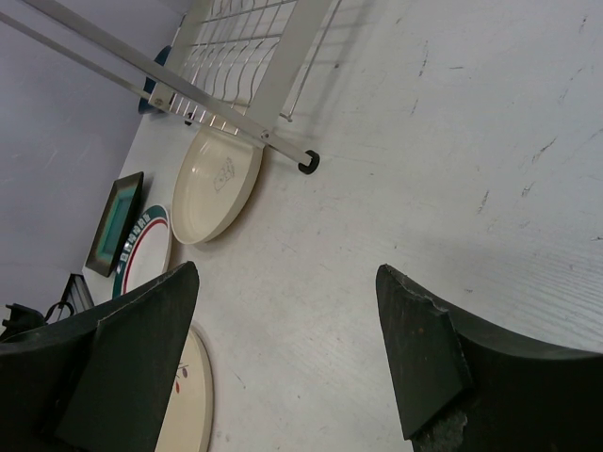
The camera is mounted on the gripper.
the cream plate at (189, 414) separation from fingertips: 310 millimetres
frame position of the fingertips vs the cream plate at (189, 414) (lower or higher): higher
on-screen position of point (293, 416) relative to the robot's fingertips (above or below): below
